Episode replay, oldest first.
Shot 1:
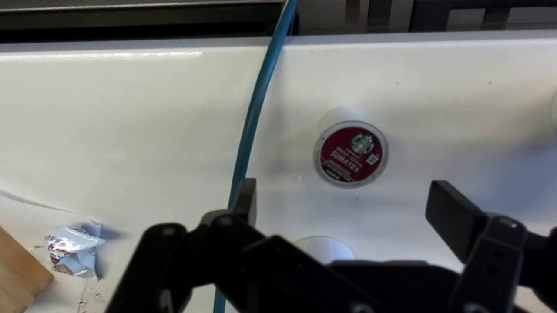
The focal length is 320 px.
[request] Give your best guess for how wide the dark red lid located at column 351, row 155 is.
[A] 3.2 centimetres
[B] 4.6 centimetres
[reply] B
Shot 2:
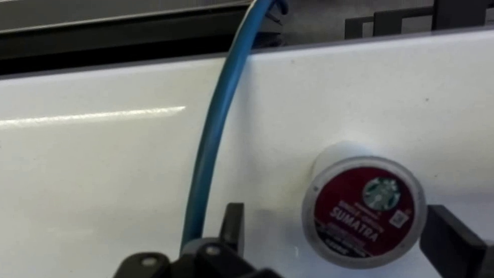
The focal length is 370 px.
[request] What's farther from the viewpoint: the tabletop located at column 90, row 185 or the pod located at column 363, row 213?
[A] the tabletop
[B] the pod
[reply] A
